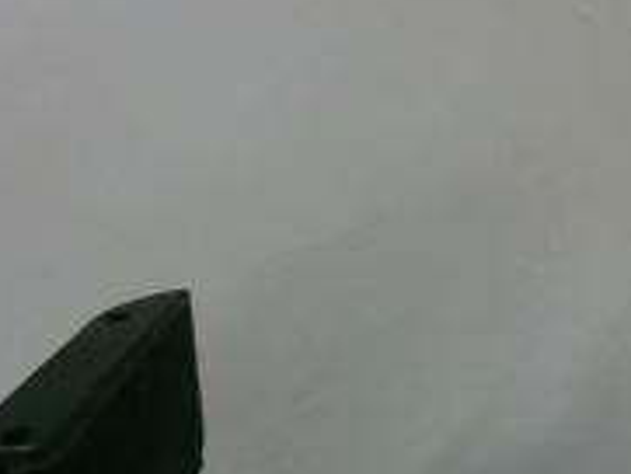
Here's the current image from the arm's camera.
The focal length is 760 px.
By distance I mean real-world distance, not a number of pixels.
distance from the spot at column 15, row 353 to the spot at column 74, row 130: 7.1 centimetres
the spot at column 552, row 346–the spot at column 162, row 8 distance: 16.8 centimetres
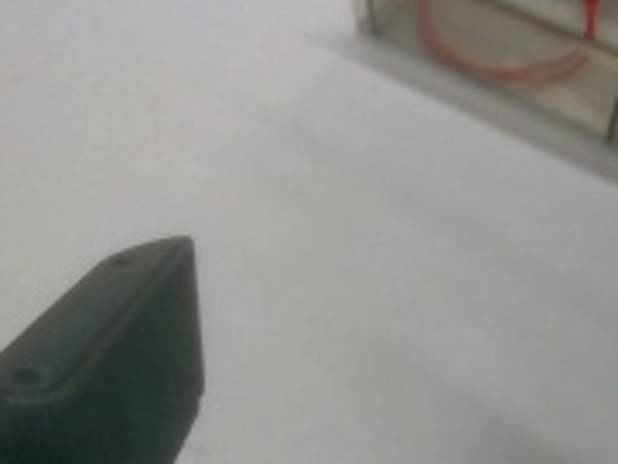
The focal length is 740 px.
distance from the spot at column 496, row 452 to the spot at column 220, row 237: 8.3 centimetres
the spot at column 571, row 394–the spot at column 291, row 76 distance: 11.4 centimetres
